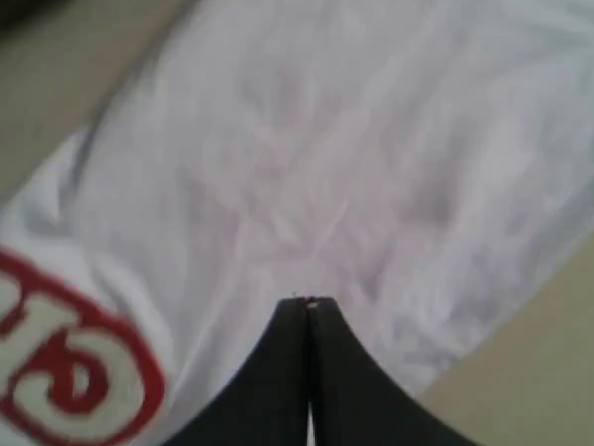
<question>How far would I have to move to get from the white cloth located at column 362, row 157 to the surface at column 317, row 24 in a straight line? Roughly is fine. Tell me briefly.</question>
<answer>Around 3 inches.</answer>
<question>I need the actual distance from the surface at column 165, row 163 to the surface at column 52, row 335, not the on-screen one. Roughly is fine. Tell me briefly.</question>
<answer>Roughly 4 inches in a straight line.</answer>
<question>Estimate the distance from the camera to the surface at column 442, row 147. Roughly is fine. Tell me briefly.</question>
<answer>Approximately 10 inches.</answer>
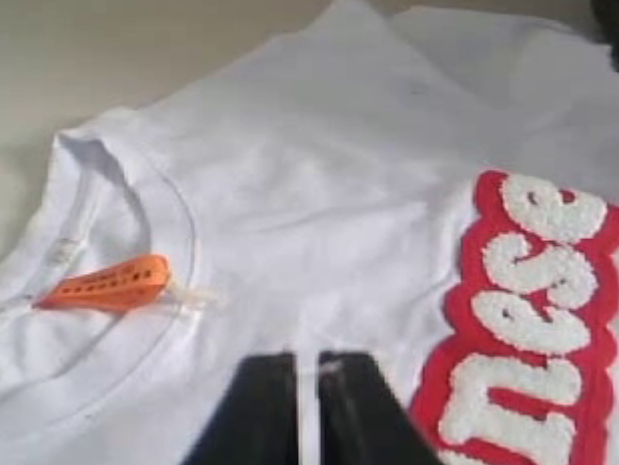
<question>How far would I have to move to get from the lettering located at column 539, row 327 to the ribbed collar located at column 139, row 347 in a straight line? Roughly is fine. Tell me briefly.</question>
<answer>Around 6 inches.</answer>
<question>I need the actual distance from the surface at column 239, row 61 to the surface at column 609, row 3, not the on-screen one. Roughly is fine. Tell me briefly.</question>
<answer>Roughly 8 inches in a straight line.</answer>
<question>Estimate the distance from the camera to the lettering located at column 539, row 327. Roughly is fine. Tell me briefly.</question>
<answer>Approximately 14 inches.</answer>
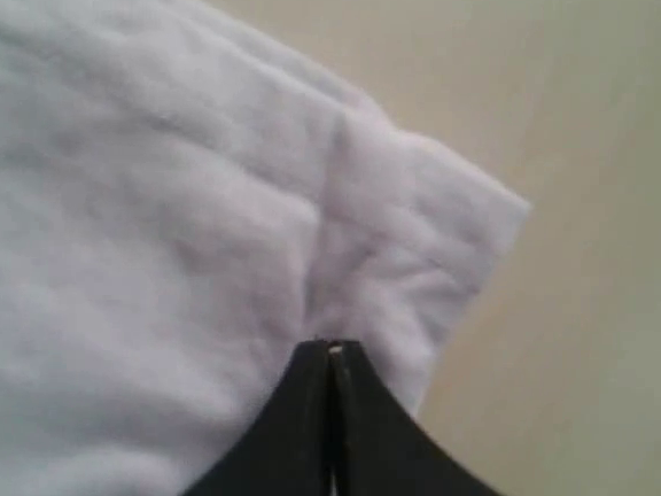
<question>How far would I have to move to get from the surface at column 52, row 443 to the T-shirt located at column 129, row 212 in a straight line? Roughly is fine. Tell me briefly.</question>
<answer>Around 2 inches.</answer>
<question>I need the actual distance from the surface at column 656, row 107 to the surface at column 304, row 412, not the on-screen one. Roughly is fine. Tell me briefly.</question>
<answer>Roughly 6 inches in a straight line.</answer>
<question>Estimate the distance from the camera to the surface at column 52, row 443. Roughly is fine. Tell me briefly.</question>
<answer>Approximately 4 inches.</answer>
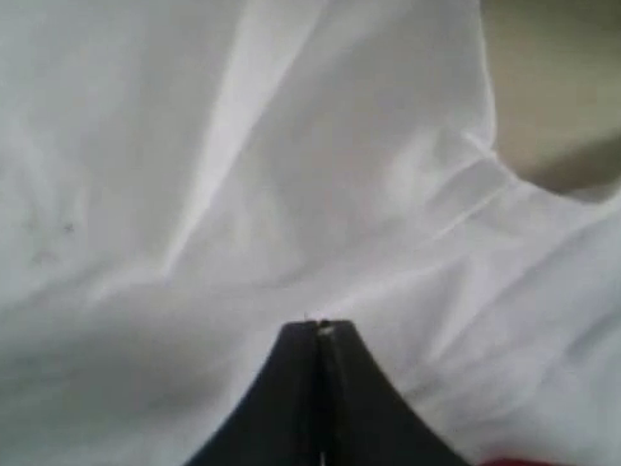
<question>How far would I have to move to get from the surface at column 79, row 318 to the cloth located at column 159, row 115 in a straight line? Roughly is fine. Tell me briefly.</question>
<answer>Around 2 inches.</answer>
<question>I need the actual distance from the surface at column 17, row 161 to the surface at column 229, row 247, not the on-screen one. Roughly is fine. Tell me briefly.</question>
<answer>Roughly 2 inches in a straight line.</answer>
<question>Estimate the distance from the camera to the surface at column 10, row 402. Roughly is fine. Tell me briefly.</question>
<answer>Approximately 5 inches.</answer>
